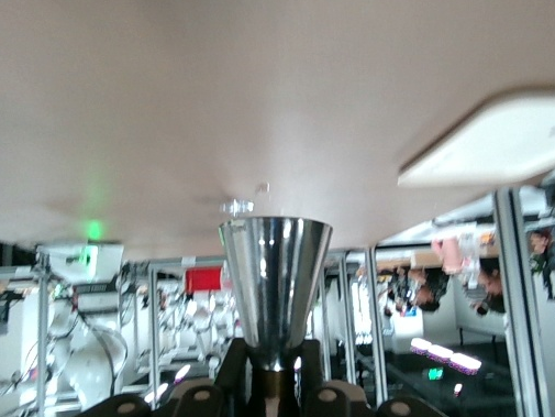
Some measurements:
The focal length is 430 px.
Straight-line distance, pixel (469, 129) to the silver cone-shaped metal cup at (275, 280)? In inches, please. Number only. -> 15.6
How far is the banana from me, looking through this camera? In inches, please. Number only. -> No banana visible
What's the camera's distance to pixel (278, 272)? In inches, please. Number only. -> 5.3
